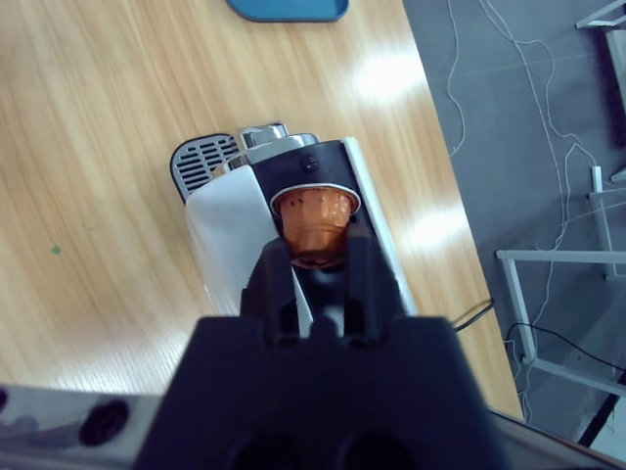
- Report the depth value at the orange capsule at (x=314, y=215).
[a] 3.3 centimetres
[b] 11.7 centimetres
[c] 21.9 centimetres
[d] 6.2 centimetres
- b
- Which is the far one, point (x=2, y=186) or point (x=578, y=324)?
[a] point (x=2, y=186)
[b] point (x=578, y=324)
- b
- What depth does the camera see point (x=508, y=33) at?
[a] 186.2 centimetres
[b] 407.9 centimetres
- a
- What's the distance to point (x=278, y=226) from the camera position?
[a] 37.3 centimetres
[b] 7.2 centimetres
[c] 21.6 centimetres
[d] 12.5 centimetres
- d
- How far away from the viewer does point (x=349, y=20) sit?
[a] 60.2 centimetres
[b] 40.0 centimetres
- b
